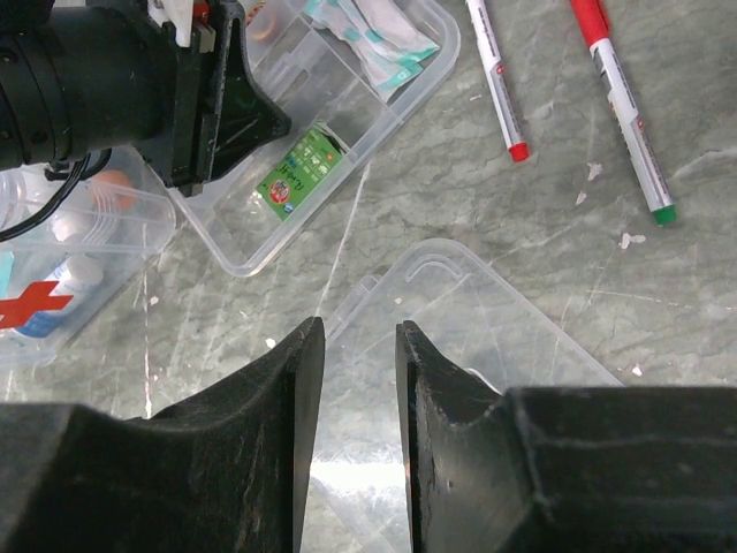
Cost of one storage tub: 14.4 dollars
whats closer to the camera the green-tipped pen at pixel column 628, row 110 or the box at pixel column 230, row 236 The green-tipped pen
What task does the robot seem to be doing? Packing or sorting a first-aid kit
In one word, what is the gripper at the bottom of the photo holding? Nothing
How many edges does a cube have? Twelve edges
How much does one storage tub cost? 14.4 dollars
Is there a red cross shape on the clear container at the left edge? Yes, there is.
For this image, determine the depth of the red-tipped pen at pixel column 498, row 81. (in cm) 25.0 centimeters
